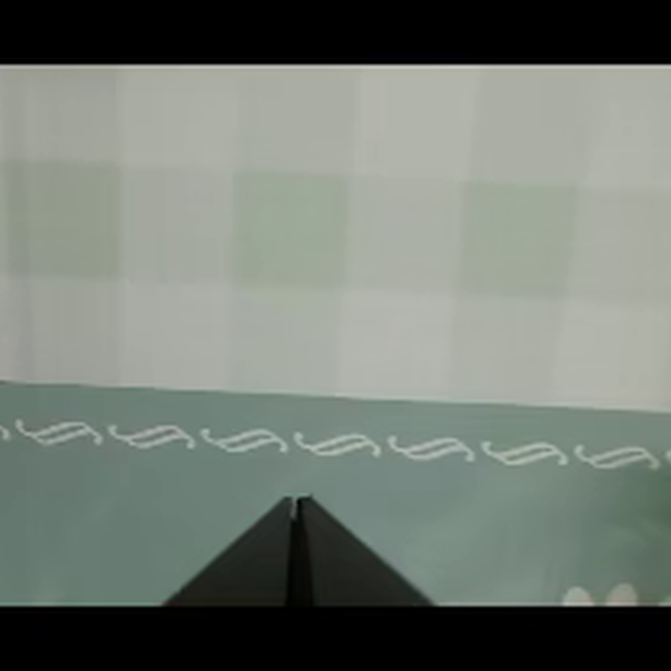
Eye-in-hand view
Looking at this photo, what's the depth of the surface at <182, 472>? Give it in millimeters. Number only.
290
is the camera less than 200 mm away from the surface at <324, 198>
no
In three-dimensional space, how far apart are the surface at <398, 324> and the surface at <182, 472>? Give it in millimeters. Number only.
104
depth of the surface at <572, 314>
Give it in millimeters. Number only.
284
how about the surface at <69, 398>, is it farther than 400 mm from the camera
no
